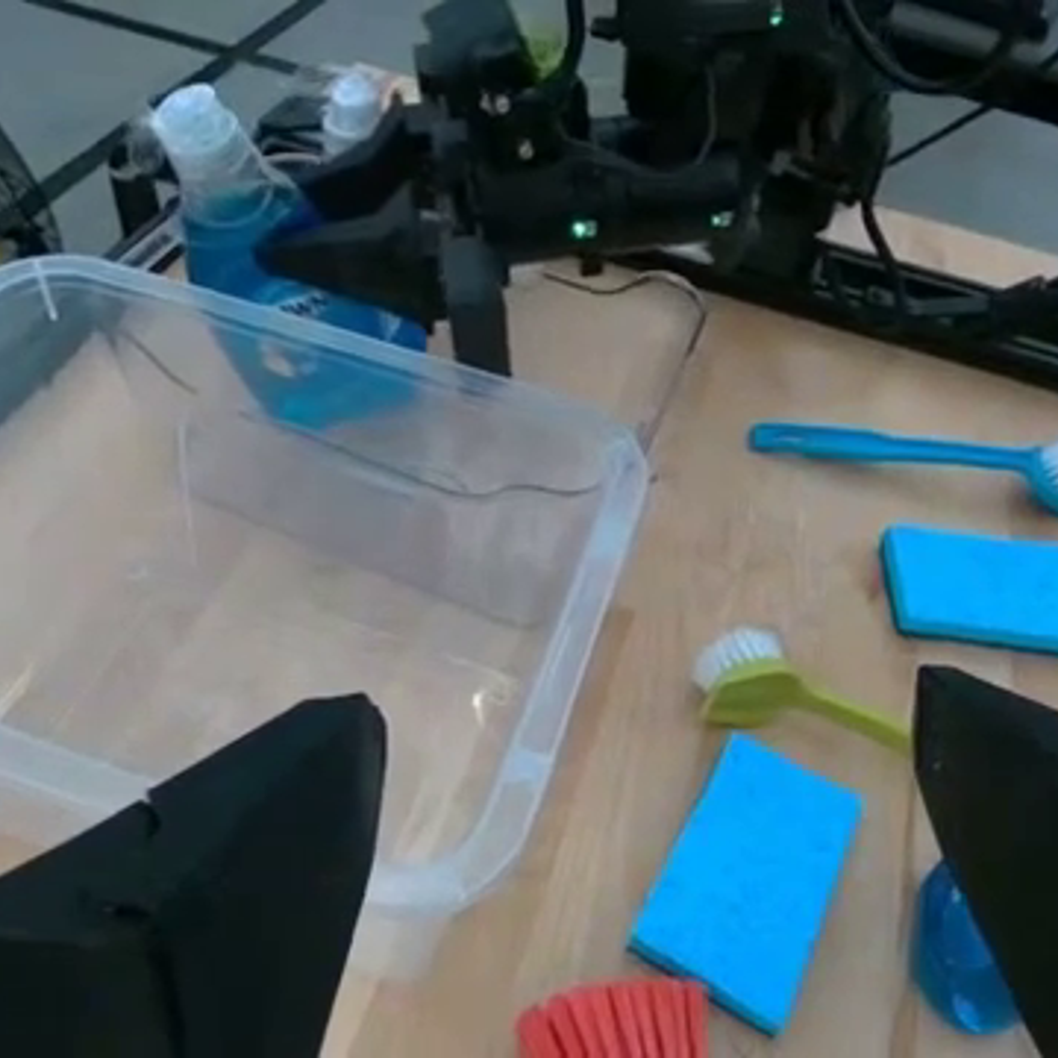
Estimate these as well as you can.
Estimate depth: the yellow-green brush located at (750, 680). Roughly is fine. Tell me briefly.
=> Maybe 16 in.
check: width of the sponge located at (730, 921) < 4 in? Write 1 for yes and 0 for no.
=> 1
